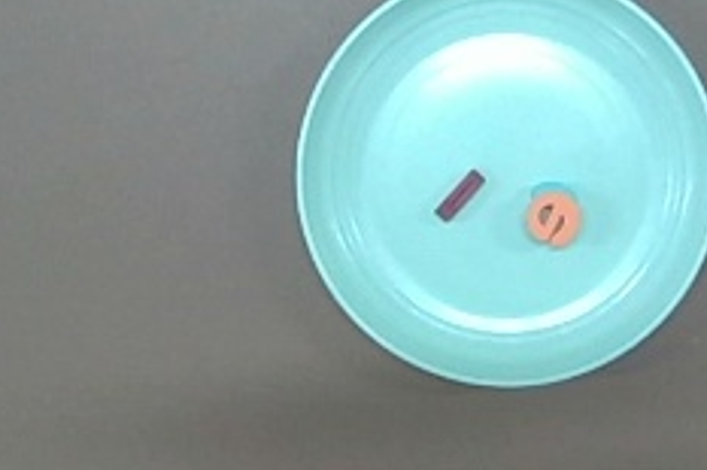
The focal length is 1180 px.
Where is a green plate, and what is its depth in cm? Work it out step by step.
Pixel: (529, 80)
Edges: (359, 325), (657, 27)
Size in the image = sqrt((657 - 359)^2 + (325 - 27)^2) = 421 px
Actual size ≈ 19.6 cm
Distance from the camera = focal length * actual size / size in the image = 1180 * 19.6 / 421 = 54.9 cm
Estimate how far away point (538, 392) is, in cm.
58.1
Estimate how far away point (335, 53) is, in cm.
56.7
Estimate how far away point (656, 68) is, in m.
0.545
